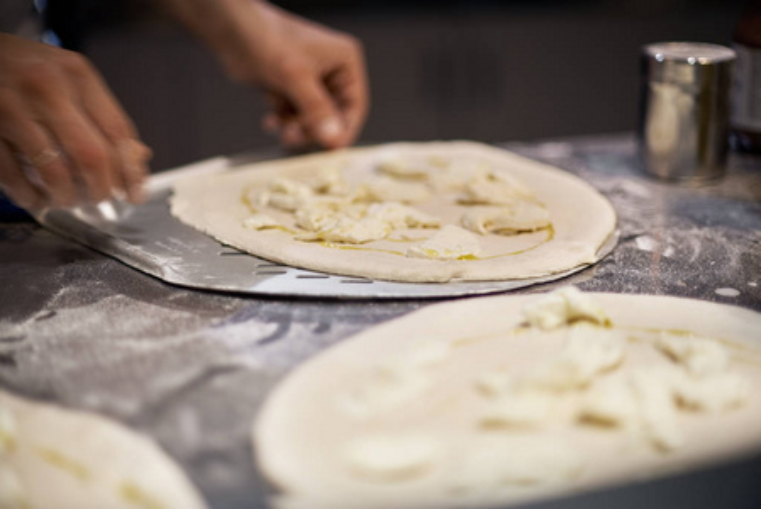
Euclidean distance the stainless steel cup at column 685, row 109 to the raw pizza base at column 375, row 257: 27.5 centimeters.
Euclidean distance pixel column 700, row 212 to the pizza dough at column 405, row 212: 20.9 centimeters.
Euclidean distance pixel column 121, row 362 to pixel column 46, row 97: 17.6 centimeters.
